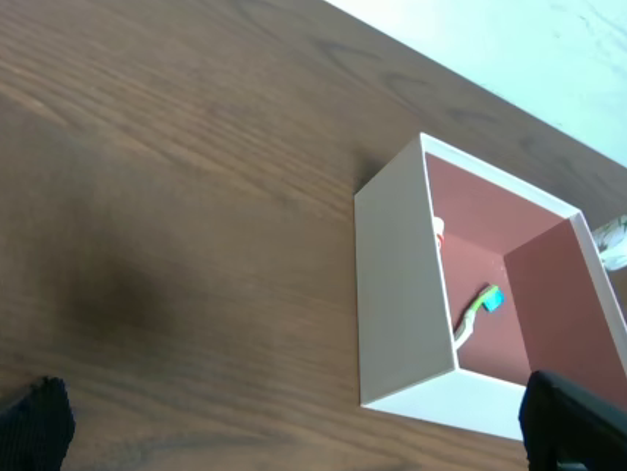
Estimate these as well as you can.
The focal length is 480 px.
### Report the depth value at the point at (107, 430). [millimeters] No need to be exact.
243

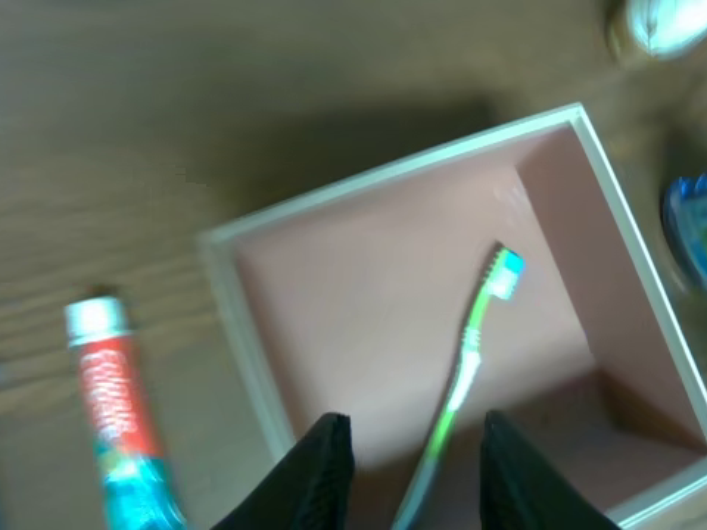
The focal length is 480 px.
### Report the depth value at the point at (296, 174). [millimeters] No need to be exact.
315

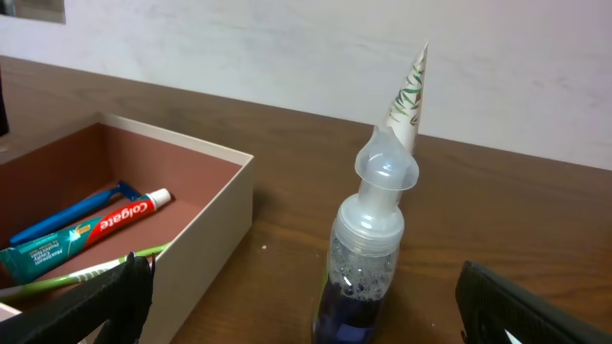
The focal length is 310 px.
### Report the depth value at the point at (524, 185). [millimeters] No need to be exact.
488

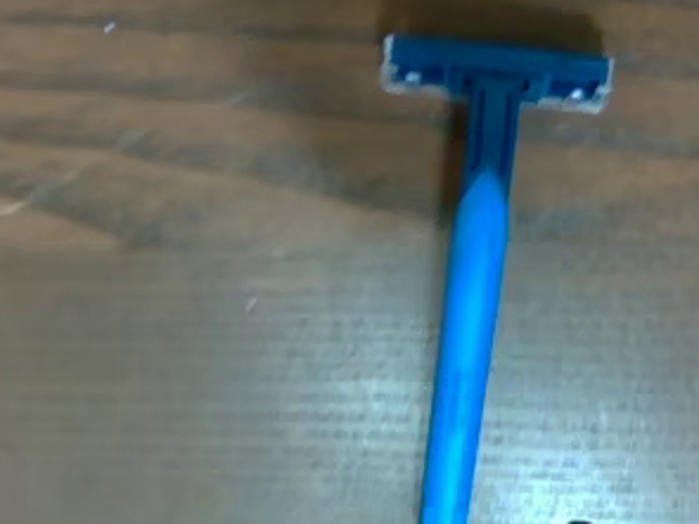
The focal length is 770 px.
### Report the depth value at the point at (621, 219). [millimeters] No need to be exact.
153

